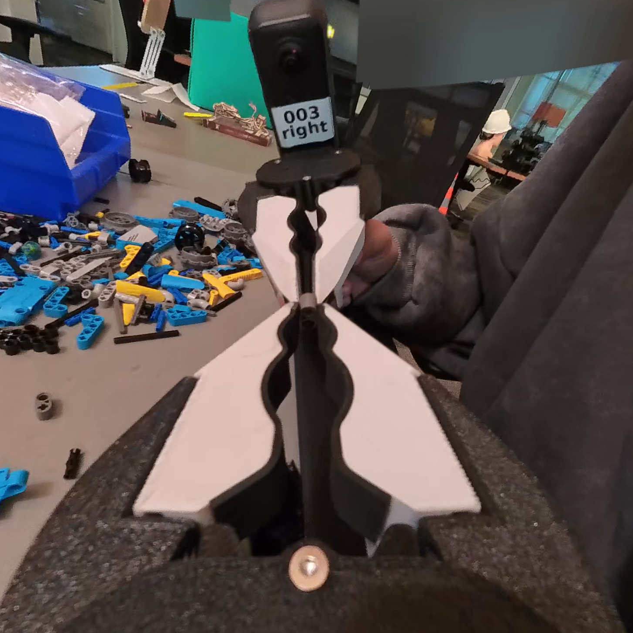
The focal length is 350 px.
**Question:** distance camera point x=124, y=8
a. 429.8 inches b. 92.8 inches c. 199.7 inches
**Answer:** b

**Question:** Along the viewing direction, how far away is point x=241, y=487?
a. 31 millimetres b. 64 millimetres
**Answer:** b

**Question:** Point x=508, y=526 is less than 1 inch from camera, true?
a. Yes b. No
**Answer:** b

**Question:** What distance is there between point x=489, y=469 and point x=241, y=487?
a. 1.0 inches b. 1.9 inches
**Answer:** b

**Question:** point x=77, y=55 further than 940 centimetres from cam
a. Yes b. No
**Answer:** b

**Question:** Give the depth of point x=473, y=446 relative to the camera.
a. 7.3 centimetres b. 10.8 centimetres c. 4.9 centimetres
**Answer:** a

